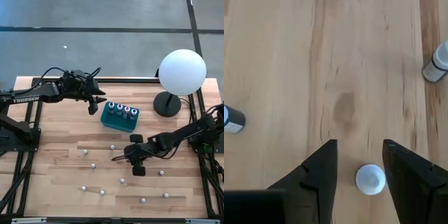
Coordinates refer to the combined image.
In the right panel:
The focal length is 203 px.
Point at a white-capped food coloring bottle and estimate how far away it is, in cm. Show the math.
Position in the image: (370, 178)
Edge pixels: (370, 164), (370, 195)
Size in the image = 195 - 164 = 31 px
Actual size: about 1.9 cm
Distance = focal length * actual size / size in the image = 203 * 1.9 / 31 = 12.4 cm
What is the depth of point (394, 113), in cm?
16.3
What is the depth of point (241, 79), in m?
0.17
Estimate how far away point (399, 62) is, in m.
0.17
